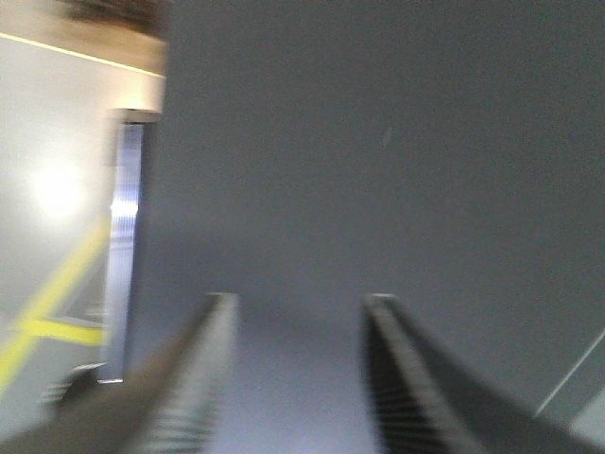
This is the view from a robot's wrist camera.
Input: Need depth of point (44, 345) from the camera.
Output: 1.354 m.
Input: Need depth of point (519, 421) from the camera.
Output: 0.071 m.
Input: Need depth of point (319, 143) from the camera.
Output: 0.374 m.
Input: Need depth of point (373, 198) from the camera.
Output: 0.395 m.
Input: Need depth of point (522, 99) from the camera.
Output: 0.346 m.
